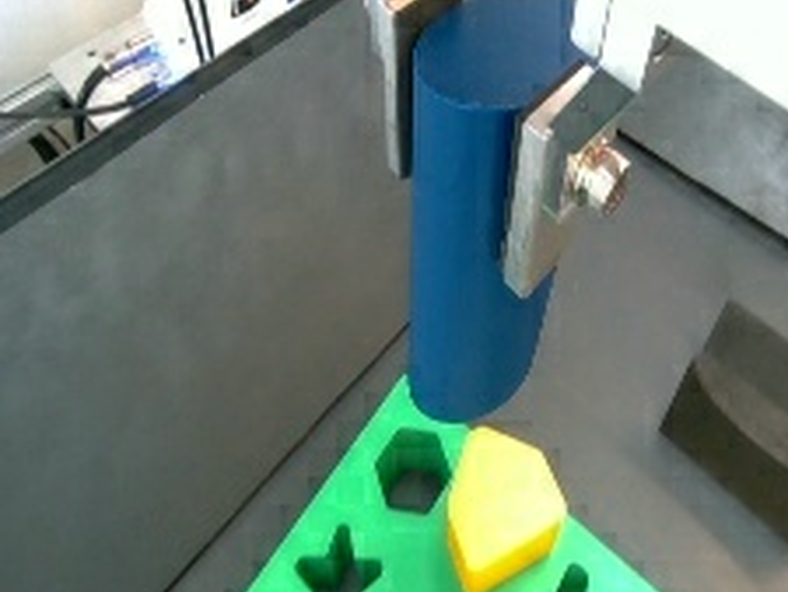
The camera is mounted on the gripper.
**Ignore everything else; how wide is the yellow block?**
2.6 inches.

**Give me the range from the camera to the yellow block.**
12.6 inches.

